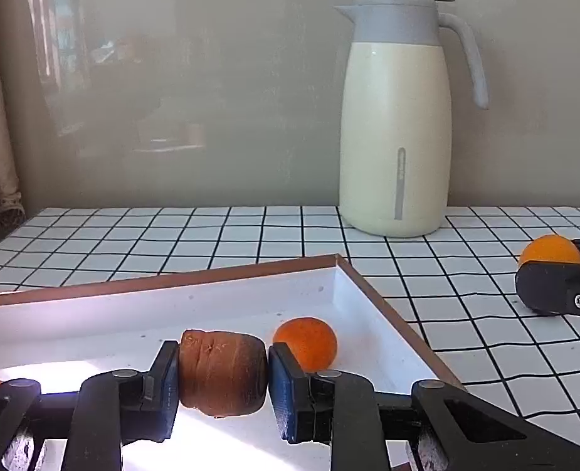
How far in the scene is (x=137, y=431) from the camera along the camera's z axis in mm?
100

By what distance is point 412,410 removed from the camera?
95 millimetres

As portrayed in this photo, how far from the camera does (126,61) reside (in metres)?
0.595

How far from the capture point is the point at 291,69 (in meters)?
0.599

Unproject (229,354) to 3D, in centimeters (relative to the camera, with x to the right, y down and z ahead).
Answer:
(-1.8, 3.5, 13.6)

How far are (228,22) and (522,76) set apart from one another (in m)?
0.419

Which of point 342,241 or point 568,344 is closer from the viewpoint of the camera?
point 568,344

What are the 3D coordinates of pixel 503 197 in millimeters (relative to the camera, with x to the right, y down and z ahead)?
(323, -56, 654)

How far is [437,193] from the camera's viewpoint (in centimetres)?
52.8

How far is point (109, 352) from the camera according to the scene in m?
0.325

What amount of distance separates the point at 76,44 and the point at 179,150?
0.221 meters

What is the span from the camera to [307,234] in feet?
1.789

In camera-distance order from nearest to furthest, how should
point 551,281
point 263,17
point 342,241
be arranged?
point 551,281
point 342,241
point 263,17

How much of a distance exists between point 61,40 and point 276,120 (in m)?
0.337

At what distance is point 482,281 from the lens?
0.437 meters

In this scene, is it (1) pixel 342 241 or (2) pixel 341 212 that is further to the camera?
(2) pixel 341 212

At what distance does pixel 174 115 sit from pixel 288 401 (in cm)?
57.7

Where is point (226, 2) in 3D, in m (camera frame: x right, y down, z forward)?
(-0.076, -0.309, 0.566)

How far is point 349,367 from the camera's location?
0.319 meters

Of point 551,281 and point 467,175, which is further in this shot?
point 467,175

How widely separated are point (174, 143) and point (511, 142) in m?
0.489

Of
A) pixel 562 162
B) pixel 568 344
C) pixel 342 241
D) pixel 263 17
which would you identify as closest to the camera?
pixel 568 344

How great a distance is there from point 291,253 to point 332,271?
0.383 feet
